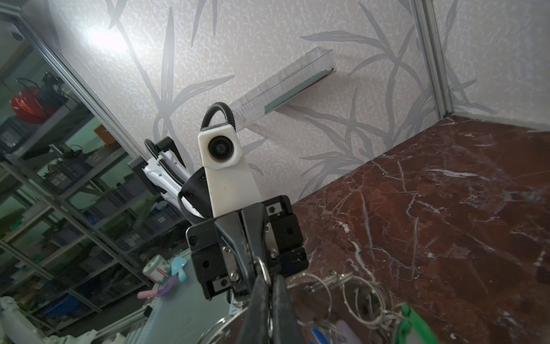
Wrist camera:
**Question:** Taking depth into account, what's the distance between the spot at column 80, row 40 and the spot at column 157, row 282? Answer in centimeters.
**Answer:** 86.0 centimeters.

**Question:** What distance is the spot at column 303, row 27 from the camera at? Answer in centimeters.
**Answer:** 60.6 centimeters.

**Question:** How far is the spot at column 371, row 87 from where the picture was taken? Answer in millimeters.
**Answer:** 673 millimeters.

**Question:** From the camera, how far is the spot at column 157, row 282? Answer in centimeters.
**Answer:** 81.8 centimeters.

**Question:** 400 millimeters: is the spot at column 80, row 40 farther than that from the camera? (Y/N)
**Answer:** Y.

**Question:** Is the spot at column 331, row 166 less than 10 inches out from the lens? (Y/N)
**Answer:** N.

